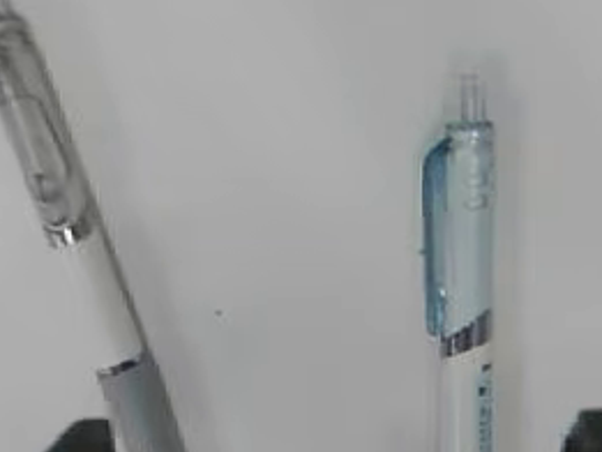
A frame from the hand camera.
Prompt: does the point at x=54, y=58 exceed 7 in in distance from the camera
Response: Yes

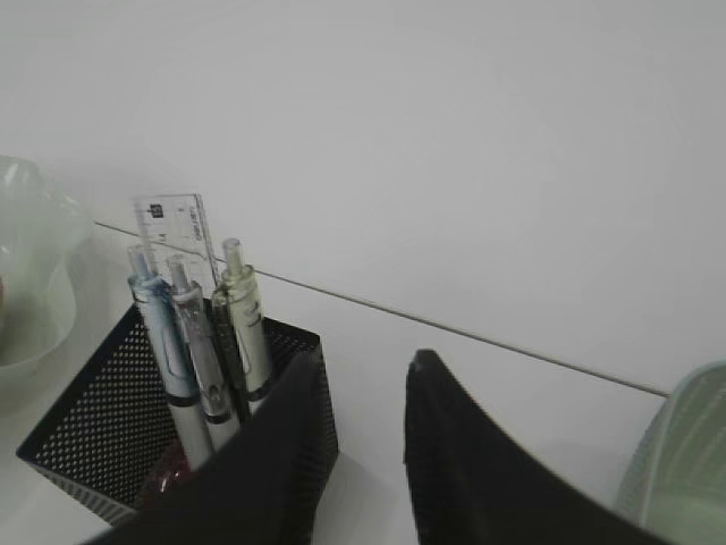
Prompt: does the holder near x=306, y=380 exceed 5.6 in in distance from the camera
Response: No

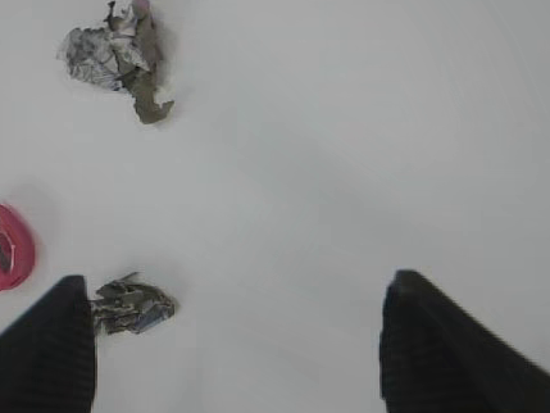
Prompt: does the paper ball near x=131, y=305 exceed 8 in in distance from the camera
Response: Yes

